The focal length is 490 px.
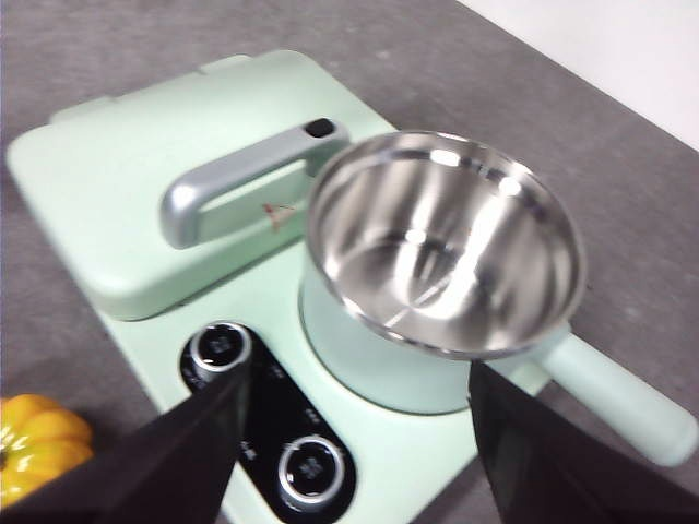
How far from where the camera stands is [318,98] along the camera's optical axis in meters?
0.410

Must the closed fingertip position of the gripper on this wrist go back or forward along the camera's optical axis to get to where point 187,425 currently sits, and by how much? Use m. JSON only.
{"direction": "back", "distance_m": 0.033}

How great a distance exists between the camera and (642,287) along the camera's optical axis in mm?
456

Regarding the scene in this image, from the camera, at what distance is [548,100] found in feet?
2.034

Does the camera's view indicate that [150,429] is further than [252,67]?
No

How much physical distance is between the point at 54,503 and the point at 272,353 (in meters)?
0.242

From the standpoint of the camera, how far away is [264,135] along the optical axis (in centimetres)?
37.4

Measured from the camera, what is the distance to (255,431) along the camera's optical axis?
10.89 inches

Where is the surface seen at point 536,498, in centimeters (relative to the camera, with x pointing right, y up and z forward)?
(3.1, -4.1, 8.6)

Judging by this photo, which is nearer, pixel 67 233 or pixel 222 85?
pixel 67 233

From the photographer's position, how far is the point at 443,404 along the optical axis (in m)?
0.288

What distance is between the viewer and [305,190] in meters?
0.348

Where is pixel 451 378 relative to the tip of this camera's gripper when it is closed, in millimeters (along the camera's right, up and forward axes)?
(47, -31, 130)

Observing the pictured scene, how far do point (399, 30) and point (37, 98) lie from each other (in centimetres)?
44.7

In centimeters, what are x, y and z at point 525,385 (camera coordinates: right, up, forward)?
(10.8, -8.1, 32.0)

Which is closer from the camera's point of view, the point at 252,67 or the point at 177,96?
the point at 177,96

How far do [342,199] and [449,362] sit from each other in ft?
0.394

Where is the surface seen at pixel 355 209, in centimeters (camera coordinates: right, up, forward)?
(-0.2, 3.3, 31.1)

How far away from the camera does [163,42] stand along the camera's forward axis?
58.2 cm

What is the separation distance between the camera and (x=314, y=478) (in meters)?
0.251

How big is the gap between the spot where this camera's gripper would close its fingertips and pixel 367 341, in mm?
124

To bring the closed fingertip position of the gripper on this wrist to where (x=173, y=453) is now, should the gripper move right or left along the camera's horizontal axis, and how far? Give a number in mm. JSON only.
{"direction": "left", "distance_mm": 32}

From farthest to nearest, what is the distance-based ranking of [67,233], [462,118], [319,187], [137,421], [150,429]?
[462,118] > [137,421] > [67,233] > [319,187] > [150,429]

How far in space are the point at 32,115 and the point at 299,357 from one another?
0.384 metres

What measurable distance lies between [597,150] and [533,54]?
0.650 ft

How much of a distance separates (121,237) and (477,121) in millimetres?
420

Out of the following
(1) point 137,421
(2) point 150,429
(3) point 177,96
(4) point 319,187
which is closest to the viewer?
(2) point 150,429
